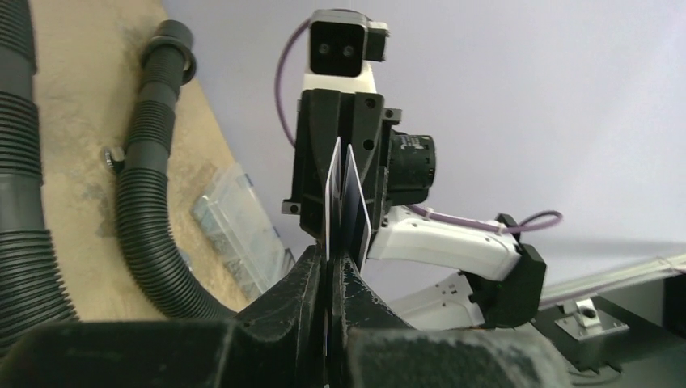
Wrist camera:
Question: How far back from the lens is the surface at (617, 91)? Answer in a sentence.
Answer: The z-distance from the camera to the surface at (617, 91) is 0.660 m.

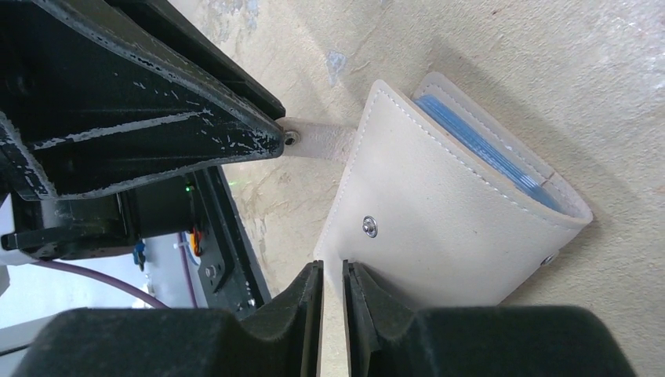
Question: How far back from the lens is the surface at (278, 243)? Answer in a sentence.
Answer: The z-distance from the camera to the surface at (278, 243) is 0.257 m.

